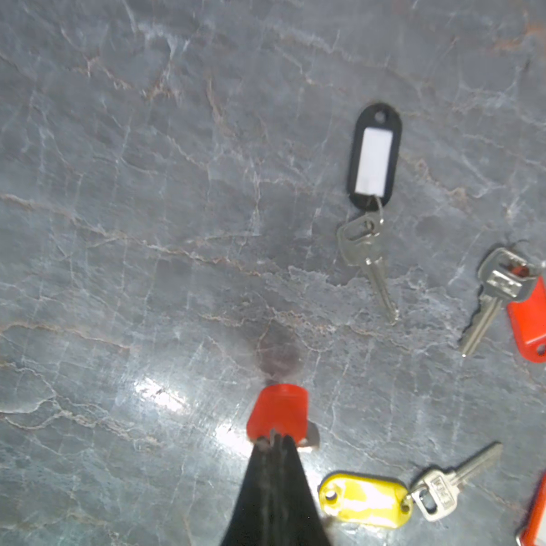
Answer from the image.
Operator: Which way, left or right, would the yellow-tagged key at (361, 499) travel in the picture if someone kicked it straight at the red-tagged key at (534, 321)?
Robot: Right
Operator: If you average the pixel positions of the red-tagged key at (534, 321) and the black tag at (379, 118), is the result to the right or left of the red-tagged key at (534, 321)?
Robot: Left
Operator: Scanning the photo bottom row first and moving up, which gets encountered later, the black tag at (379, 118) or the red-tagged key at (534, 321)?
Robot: The black tag
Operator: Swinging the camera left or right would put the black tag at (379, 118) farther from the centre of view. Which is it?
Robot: Left
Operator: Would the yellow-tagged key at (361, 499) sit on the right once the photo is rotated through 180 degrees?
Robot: No
